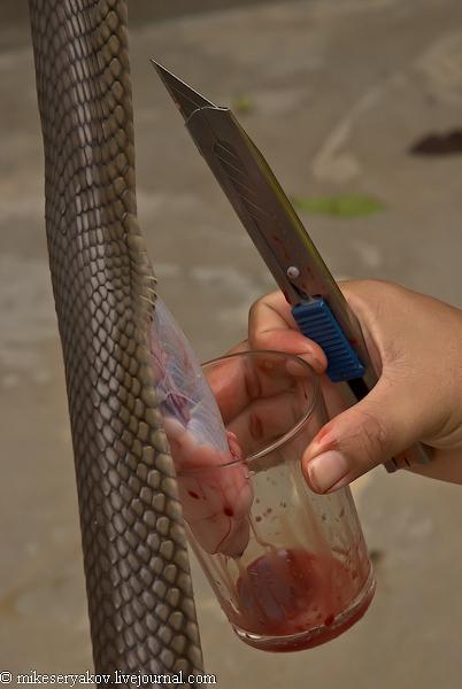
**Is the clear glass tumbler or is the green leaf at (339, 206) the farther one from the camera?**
the green leaf

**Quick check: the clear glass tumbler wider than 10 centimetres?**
no

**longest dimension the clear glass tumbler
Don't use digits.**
eight centimetres

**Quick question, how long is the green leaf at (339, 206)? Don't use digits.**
six centimetres

